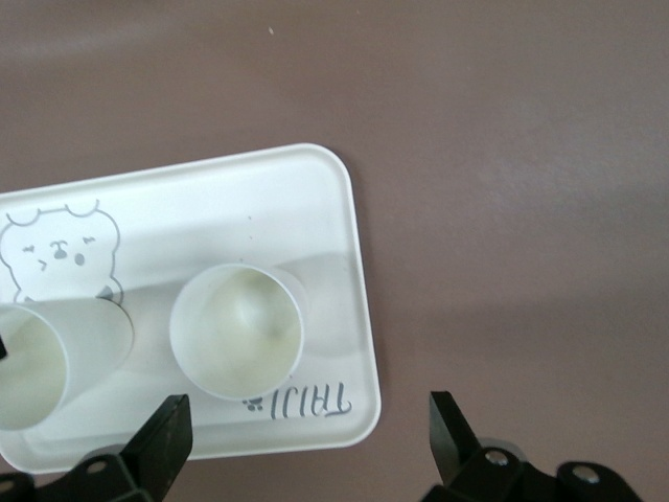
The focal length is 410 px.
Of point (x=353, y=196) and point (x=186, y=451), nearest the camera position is point (x=186, y=451).
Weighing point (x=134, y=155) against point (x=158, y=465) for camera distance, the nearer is point (x=158, y=465).
